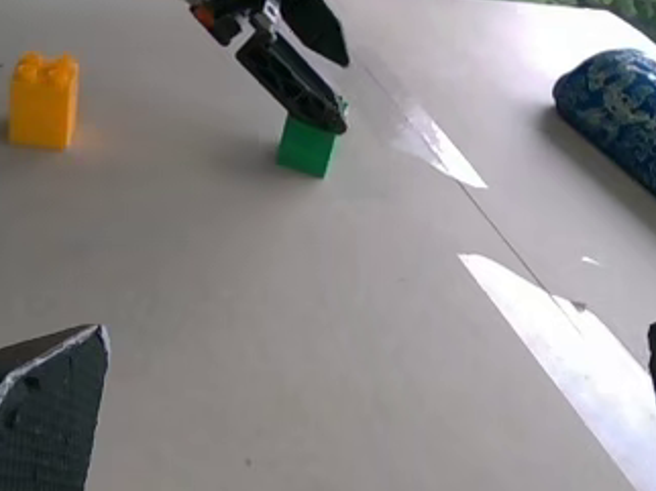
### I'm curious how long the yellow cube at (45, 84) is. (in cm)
5 centimetres.

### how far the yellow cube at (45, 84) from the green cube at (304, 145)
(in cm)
15 centimetres.

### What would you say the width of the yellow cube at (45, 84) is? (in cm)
3 centimetres.

